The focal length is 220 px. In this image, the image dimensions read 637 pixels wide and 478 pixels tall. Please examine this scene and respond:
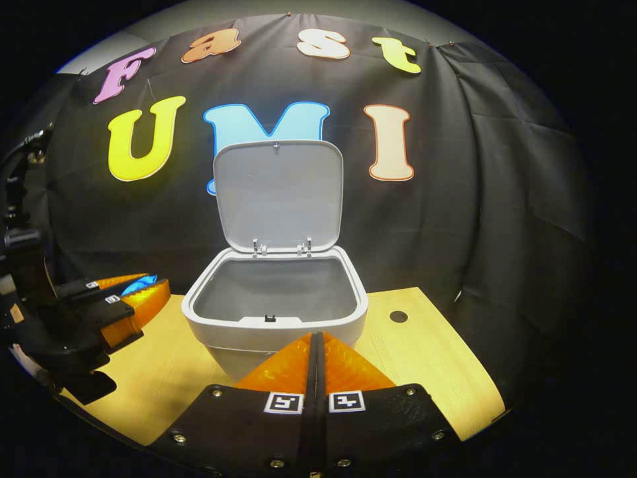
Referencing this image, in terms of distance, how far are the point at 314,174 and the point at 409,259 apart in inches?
20.99

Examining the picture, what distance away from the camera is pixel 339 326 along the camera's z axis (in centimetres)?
18.4

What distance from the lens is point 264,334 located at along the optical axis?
0.575ft

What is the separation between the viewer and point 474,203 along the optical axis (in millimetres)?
634

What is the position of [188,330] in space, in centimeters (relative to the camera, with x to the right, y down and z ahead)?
(-33.1, 26.2, 41.8)

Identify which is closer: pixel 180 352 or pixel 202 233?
pixel 180 352

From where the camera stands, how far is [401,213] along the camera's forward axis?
624 millimetres

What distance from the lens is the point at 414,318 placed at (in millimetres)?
536

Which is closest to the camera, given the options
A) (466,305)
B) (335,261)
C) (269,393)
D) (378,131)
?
(269,393)

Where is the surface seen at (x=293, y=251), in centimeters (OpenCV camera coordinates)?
(-4.1, 2.4, 34.9)

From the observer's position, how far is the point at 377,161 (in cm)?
55.9

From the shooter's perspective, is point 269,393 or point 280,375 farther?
point 280,375

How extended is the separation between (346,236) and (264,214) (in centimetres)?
34.3

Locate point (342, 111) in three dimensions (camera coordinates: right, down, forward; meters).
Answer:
(0.068, -0.410, 0.494)

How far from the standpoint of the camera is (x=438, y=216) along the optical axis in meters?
0.643

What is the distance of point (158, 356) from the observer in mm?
305

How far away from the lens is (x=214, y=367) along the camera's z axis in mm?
331

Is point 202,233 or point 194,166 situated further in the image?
point 202,233

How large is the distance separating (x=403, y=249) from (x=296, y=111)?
0.582 m

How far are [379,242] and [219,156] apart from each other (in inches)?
20.88

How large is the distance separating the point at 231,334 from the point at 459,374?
507mm

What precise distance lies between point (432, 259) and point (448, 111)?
0.636 metres

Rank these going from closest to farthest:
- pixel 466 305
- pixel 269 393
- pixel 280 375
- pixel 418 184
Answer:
pixel 269 393
pixel 280 375
pixel 418 184
pixel 466 305
